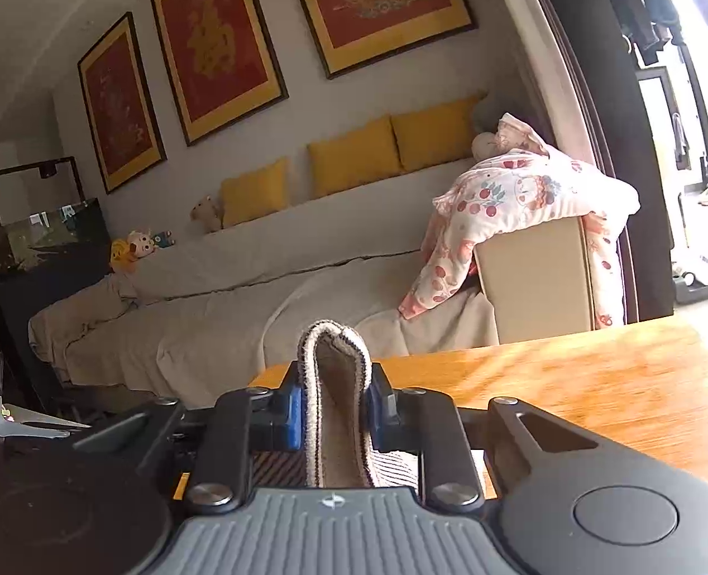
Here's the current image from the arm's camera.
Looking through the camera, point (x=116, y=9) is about 6.3 feet away.
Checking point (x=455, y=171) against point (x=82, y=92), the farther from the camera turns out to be point (x=82, y=92).
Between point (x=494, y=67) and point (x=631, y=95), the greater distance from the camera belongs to point (x=494, y=67).
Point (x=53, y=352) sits 6.0 feet from the camera.
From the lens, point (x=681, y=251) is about 4.4 feet away.
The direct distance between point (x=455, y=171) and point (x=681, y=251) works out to 3.4 feet.
